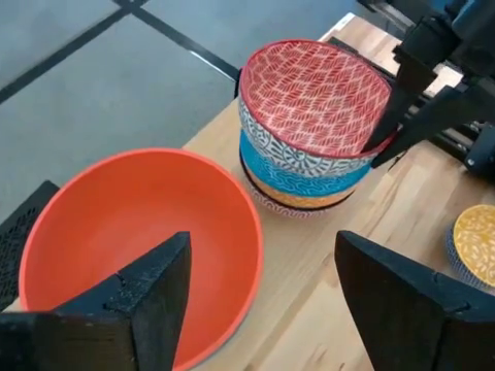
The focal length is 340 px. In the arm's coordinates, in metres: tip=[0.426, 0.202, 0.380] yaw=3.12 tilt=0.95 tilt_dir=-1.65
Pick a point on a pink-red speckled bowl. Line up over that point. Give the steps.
Pink-red speckled bowl: pixel (316, 95)
Spot straight below the gripper: (238, 316)
Offset right in the picture ≈ 0.072 m
Offset up in the picture ≈ 0.198 m
Picture right, in the arm's axes = (cos(yaw), sin(yaw)) = (cos(3.12), sin(3.12)) = (-1.000, 0.022)
Picture up, in the arm's axes = (-sin(yaw), cos(yaw)) = (-0.022, -1.000)
Move = offset right × picture right + offset up × picture up = 0.072 × (-1.000, 0.022) + 0.198 × (-0.022, -1.000) = (-0.076, -0.196) m
Goal = tip + move = (0.426, 0.202) + (-0.076, -0.196) = (0.350, 0.006) m
Length of the move = √((-0.076)² + (-0.196)²) = 0.210 m
Lined up already (within 0.02 m)? 0.210 ≥ 0.02, so no
